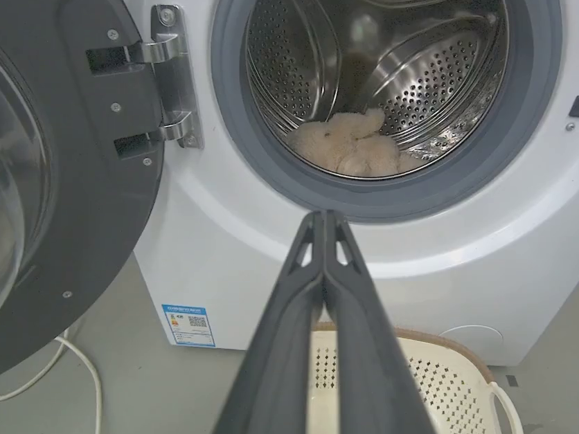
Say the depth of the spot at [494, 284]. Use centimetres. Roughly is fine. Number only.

43

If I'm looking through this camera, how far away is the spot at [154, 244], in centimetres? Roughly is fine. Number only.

48

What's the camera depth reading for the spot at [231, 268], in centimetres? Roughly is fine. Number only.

48

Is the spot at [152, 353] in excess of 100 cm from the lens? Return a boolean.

False

